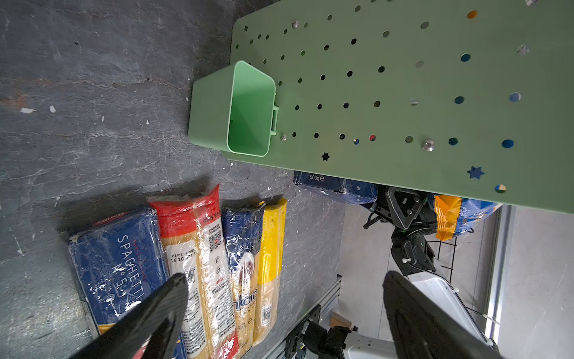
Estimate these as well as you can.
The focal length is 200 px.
The spaghetti box at [116, 251] is to the right of the end effector, true?
Answer: No
Report the distance the spaghetti box at [116, 251] lies ahead of the fingertips along the gripper's heading.
Answer: 83 mm
